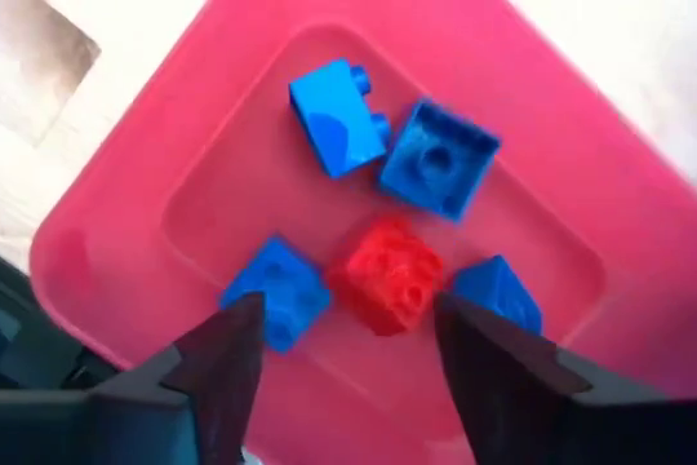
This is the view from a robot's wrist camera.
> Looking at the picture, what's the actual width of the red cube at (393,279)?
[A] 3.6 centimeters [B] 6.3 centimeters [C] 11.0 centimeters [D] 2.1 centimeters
A
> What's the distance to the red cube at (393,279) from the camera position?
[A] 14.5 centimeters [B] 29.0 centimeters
A
